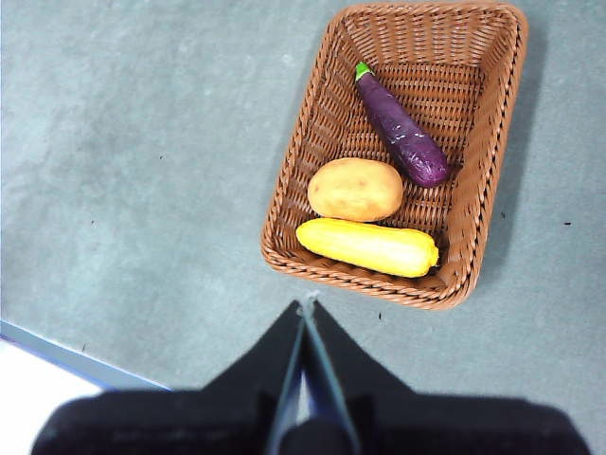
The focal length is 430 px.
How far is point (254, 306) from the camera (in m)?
0.453
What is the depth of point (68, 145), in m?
0.610
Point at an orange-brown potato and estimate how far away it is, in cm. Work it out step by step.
Position in the image: (356, 189)
Opposite edges: (308, 183), (402, 195)
Span in the image = √((402 - 308)² + (195 - 183)²) = 95 px
Physical span ≈ 8.9 cm
Distance = focal length · physical span / span in the image = 430 · 8.9 / 95 = 40.3 cm
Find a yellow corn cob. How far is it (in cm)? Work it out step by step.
Position in the image: (368, 247)
Opposite edges: (297, 238), (438, 257)
Span in the image = √((438 - 297)² + (257 - 238)²) = 142 px
Physical span ≈ 13.0 cm
Distance = focal length · physical span / span in the image = 430 · 13.0 / 142 = 39.4 cm
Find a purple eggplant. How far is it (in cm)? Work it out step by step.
Position in the image: (402, 132)
Opposite edges: (382, 139), (408, 115)
Span in the image = √((408 - 382)² + (139 - 115)²) = 35 px
Physical span ≈ 3.3 cm
Distance = focal length · physical span / span in the image = 430 · 3.3 / 35 = 40.5 cm
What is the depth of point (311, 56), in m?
0.525
